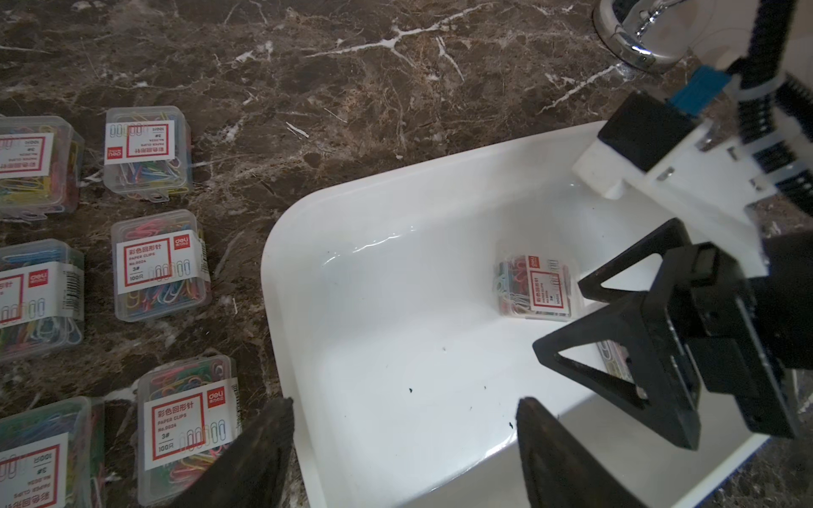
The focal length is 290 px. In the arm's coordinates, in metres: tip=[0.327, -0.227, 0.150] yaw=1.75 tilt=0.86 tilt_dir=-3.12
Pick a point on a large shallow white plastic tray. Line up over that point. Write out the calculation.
Large shallow white plastic tray: at (407, 371)
Going straight down, the gripper lands at: (372, 391)
Error right in the picture ≈ 0.029 m
Error up in the picture ≈ 0.013 m
Picture right, in the arm's axes = (cos(yaw), sin(yaw)) = (cos(1.75), sin(1.75)) = (-0.178, 0.984)
Picture up, in the arm's axes = (-sin(yaw), cos(yaw)) = (-0.984, -0.178)
Move = error right * picture right + error up * picture up = 0.029 * (-0.178, 0.984) + 0.013 * (-0.984, -0.178) = (-0.018, 0.026) m
Goal = tip + move = (0.327, -0.227) + (-0.018, 0.026) = (0.309, -0.201) m
Length of the move = sqrt((-0.018)^2 + 0.026^2) = 0.032 m
Already lined up (within 0.02 m)? 0.032 >= 0.02, so no
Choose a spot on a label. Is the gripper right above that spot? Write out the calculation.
Label: at (193, 422)
Going straight down, the gripper lands at: (372, 391)
Error right in the picture ≈ -0.111 m
Error up in the picture ≈ -0.014 m
Picture right, in the arm's axes = (cos(yaw), sin(yaw)) = (cos(1.75), sin(1.75)) = (-0.178, 0.984)
Picture up, in the arm's axes = (-sin(yaw), cos(yaw)) = (-0.984, -0.178)
Move = error right * picture right + error up * picture up = -0.111 * (-0.178, 0.984) + (-0.014) * (-0.984, -0.178) = (0.034, -0.107) m
Goal = tip + move = (0.327, -0.227) + (0.034, -0.107) = (0.361, -0.334) m
Length of the move = sqrt(0.034^2 + (-0.107)^2) = 0.112 m
Lined up (within 0.02 m)? 0.112 >= 0.02, so no
